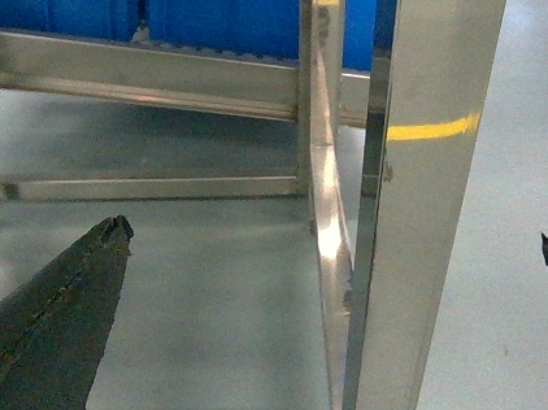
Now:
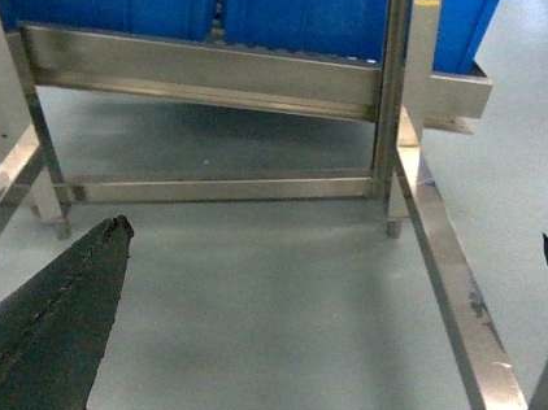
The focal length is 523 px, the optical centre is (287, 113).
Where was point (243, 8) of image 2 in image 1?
[165, 8]
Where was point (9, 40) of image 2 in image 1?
out of view
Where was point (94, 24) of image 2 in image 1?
[17, 23]
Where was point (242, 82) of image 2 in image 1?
[165, 81]
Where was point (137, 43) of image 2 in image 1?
[56, 43]
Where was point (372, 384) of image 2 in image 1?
[272, 381]
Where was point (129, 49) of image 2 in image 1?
[50, 49]
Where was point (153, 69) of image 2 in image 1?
[76, 68]
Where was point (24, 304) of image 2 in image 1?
on the gripper
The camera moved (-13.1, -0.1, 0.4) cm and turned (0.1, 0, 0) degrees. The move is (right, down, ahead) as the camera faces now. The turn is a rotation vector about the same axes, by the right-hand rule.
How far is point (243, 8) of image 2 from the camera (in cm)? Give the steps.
Same point in image 1: (165, 8)
Lens distortion: small
With the camera's turn undone = (165, 8) rotated by (-0.1, 0, 0) degrees = (165, 9)
Shift in x = 165 − 243 = -78 px
Pixels from centre = 165 − 287 = -122 px
Depth = (focal length × move right − pixels from centre × move ahead) / shift = (523 × (-13.1) − (-122) × 0.4) / (-78) = (-6851.3 − (-48.8)) / (-78) = -6802.5 / (-78) = 87.2 cm
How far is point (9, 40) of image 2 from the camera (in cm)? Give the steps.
Same point in image 1: out of view, so can't triangulate
Depth by eye ≈ 71.7 cm
